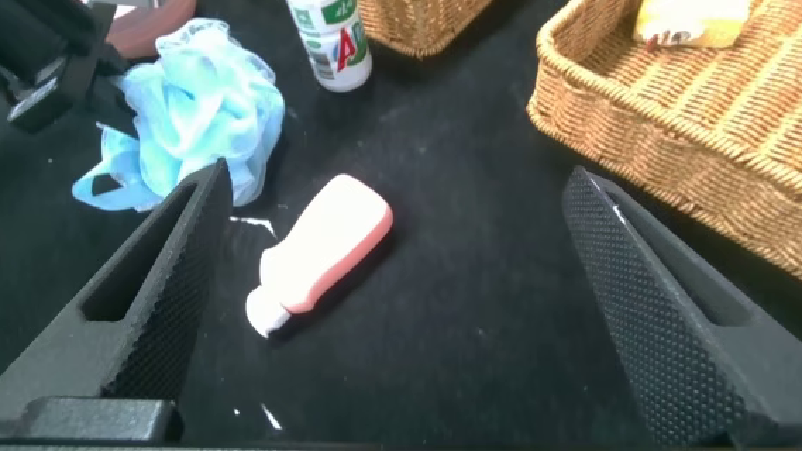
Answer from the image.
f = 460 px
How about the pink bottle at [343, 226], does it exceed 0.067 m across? Nope
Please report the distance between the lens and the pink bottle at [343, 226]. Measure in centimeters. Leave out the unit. 30.3
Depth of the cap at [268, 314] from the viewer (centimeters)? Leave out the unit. 29.1
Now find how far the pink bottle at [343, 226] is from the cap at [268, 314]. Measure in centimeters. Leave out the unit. 7.4
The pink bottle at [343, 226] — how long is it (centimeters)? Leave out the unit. 11.6
